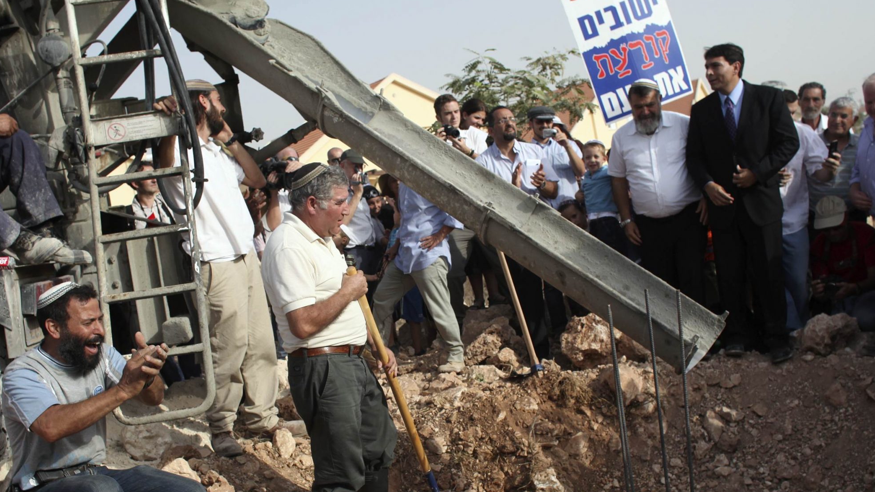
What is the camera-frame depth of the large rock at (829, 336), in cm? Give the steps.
Edges: (801, 345), (856, 319)
Actual span parallel to the image plane ~ 39.1 cm
Apparent span = sqrt((856 - 801)**2 + (345 - 319)**2) = 61 px
Focal length ~ 860 px
Distance from the camera = focal length * actual span / apparent span = 860 * 39.1 / 61 = 551.2 cm
